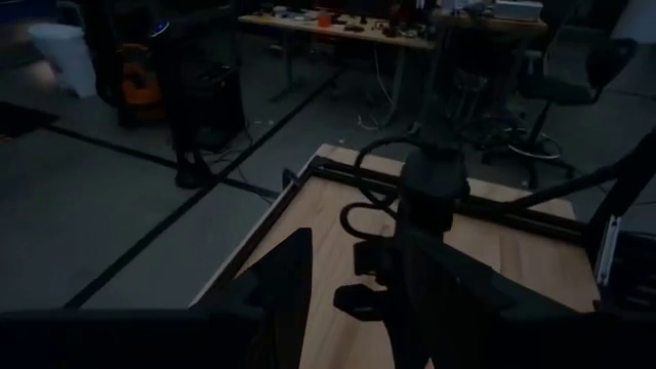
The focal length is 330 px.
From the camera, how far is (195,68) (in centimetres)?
270.9

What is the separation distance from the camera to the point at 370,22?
10.492ft

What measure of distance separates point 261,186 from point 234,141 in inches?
27.35

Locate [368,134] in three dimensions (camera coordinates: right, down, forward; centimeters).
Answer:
(35.1, -49.0, 305.8)

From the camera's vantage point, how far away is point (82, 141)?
2.715m

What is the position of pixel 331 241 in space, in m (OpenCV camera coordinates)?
(0.003, 0.126, 0.788)

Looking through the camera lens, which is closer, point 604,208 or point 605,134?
point 604,208

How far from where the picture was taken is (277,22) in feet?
10.318

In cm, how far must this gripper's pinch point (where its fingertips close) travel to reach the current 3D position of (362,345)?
54.6

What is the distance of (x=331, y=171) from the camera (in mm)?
990

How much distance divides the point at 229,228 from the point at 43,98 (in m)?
2.848

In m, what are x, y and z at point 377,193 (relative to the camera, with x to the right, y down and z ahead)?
(0.135, 0.015, 0.950)

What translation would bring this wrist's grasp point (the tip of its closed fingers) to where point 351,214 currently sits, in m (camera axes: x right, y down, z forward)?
(0.044, 0.050, 0.758)

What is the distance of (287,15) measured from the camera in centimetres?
331.7

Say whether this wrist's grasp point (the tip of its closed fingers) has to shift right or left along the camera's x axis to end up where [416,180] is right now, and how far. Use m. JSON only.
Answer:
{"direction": "right", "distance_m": 0.077}

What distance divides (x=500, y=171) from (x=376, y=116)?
130.6 cm

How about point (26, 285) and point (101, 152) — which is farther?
point (101, 152)

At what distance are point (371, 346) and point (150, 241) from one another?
170.6 cm

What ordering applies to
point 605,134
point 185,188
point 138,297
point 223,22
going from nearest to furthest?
point 138,297, point 185,188, point 605,134, point 223,22

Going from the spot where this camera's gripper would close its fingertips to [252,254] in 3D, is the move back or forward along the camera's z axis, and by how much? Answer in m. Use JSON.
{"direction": "forward", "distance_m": 0.637}

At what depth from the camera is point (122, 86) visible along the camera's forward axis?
9.076 feet

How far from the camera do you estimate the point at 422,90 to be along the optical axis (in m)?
3.243

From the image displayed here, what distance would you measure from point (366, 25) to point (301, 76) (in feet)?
4.223

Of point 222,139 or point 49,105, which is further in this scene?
point 49,105

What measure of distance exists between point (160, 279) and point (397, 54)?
110.94 inches

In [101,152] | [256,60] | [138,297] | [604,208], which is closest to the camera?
[604,208]

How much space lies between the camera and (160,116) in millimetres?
2932
